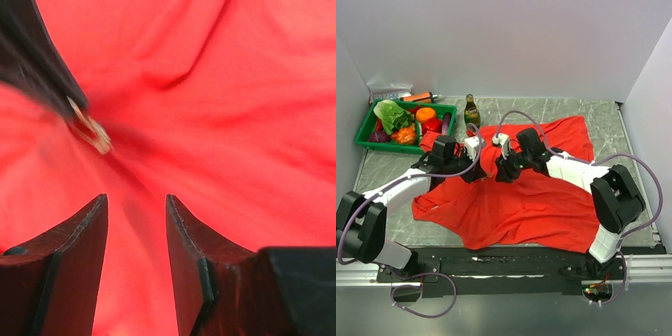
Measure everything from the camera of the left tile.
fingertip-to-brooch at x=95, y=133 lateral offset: Left 0.020m.
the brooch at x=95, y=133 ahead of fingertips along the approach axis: 0.018m.
